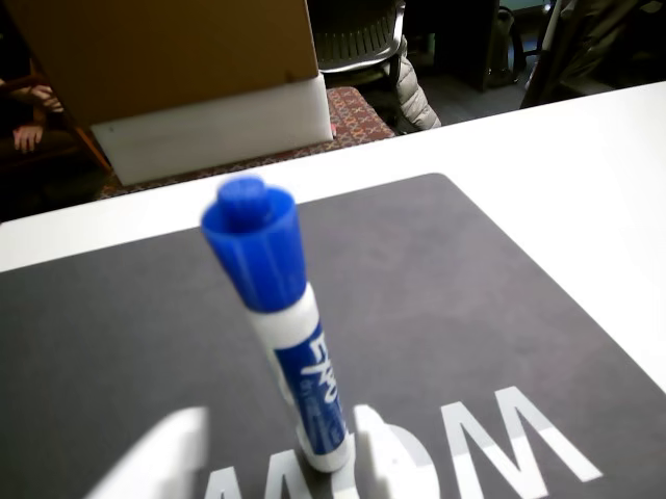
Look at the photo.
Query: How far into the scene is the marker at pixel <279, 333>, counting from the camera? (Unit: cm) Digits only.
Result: 8.4
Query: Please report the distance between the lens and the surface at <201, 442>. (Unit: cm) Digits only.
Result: 15.1
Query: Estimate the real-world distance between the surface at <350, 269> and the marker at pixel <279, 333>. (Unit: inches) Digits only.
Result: 5.3
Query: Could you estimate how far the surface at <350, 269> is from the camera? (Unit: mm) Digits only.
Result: 216
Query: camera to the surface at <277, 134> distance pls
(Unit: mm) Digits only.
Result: 650
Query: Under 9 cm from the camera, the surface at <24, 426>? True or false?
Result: false
